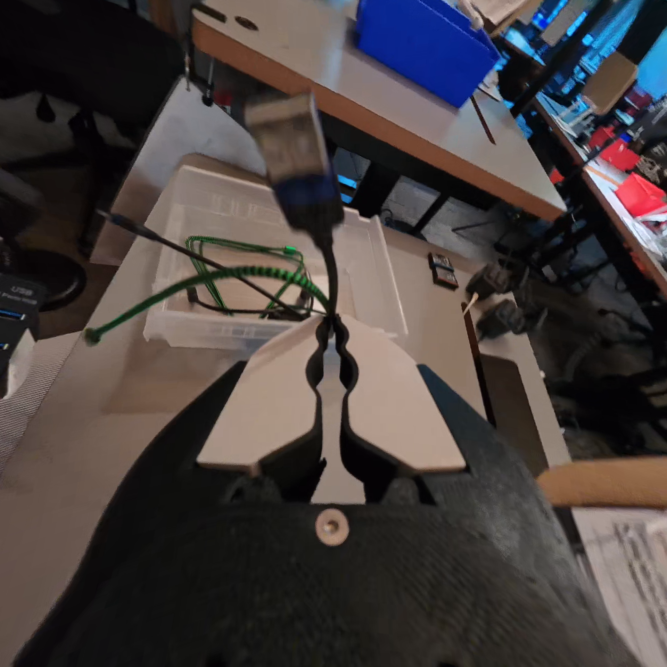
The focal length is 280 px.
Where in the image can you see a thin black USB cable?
(331, 274)

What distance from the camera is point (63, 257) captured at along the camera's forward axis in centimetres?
99.1

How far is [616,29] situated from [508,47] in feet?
15.919

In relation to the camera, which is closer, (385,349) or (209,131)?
(385,349)

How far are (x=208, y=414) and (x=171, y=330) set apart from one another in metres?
0.260

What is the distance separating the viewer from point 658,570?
20.6cm

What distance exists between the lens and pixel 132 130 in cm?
98.1

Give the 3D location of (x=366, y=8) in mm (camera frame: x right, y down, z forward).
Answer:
(61, -604, 520)

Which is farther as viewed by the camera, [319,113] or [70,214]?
[70,214]

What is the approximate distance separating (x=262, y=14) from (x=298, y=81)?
174 millimetres

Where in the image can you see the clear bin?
[375, 260]

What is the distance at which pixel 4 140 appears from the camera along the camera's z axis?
111.6 cm

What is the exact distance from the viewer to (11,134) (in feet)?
3.751

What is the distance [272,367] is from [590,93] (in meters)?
2.916

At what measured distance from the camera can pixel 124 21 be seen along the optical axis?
2.891 ft

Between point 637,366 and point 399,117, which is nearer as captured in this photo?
point 399,117

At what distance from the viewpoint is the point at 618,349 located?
7.201 feet

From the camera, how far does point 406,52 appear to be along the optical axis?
0.567m

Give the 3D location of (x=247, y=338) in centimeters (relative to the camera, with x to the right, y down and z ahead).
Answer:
(-10.3, 0.6, 33.8)
